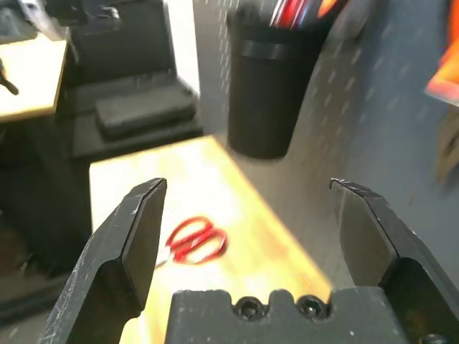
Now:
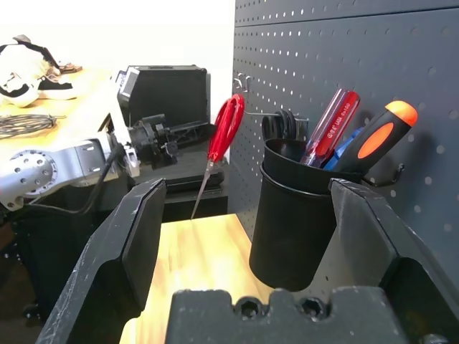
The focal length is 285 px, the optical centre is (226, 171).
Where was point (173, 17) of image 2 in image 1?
out of view
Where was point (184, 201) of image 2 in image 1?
[160, 136]
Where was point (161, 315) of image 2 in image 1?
hidden
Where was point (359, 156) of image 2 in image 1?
[321, 15]
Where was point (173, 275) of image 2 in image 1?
hidden
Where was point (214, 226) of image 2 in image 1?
[192, 150]
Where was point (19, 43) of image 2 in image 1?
out of view
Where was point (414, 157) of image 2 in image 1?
[373, 14]
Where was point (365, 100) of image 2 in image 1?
out of view
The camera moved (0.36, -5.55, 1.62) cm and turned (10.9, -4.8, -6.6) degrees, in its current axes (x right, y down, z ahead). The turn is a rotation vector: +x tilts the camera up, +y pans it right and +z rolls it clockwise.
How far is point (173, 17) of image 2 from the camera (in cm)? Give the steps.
Same point in image 1: out of view, so can't triangulate
Depth by eye ≈ 169.4 cm
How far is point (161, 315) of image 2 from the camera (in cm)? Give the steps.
Same point in image 1: hidden, so can't triangulate
Depth by eye ≈ 44.3 cm
